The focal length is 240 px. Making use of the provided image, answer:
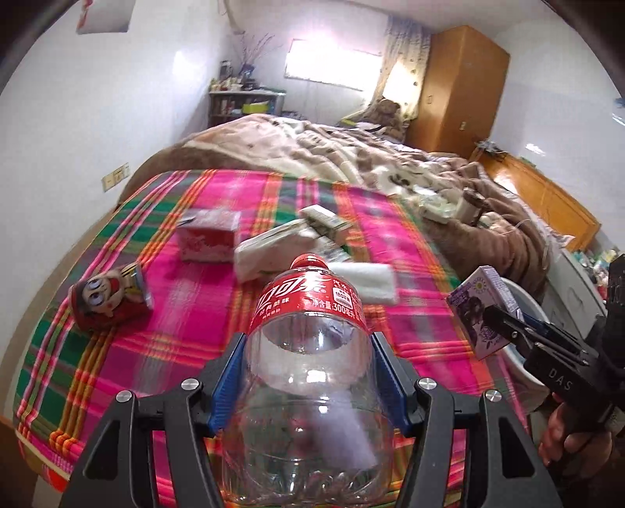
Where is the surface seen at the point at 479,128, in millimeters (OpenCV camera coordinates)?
(1542, -1328, 1467)

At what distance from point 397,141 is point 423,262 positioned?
233.0 cm

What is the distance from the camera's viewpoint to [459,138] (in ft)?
5.177

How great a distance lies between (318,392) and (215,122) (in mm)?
2624

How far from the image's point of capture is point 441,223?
0.648 meters

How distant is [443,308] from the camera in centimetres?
28.1

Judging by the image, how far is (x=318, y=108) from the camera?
2.175 metres

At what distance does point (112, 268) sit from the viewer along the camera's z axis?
0.743ft

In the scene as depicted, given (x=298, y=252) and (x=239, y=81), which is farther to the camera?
(x=239, y=81)

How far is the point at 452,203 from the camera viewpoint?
816mm

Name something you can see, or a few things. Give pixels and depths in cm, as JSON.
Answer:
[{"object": "blanket", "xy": [188, 297], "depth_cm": 22.5}, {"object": "can", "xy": [109, 297], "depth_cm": 15.7}]

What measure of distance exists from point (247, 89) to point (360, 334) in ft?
8.470

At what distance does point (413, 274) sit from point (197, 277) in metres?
0.281

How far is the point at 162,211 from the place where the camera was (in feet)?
1.062

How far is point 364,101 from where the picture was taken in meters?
2.084

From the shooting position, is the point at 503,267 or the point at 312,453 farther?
the point at 503,267

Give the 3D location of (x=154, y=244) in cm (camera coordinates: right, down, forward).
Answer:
(-20.8, -4.1, 27.1)
